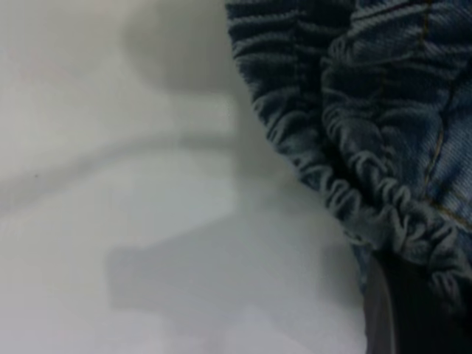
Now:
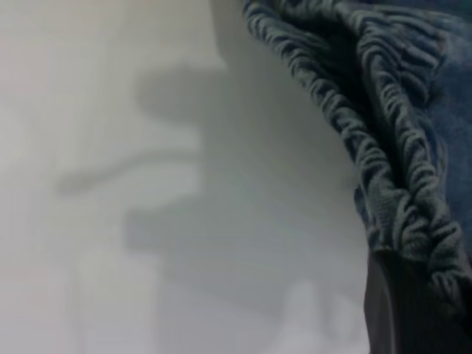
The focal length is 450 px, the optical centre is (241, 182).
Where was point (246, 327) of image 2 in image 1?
out of view
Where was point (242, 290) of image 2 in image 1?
out of view
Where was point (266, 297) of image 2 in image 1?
out of view
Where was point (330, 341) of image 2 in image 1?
out of view
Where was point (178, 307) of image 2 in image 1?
out of view
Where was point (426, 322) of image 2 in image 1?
on the gripper
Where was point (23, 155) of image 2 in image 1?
out of view
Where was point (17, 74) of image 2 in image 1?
out of view
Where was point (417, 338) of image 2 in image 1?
on the gripper
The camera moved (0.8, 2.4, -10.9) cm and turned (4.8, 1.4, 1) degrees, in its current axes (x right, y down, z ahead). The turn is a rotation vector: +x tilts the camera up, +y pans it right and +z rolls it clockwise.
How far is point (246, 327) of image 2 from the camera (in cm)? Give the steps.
Match in image 1: out of view, so can't triangulate
Depth ≈ 23.7 cm
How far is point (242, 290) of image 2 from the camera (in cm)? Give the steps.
Match in image 1: out of view, so can't triangulate
Depth ≈ 23.6 cm
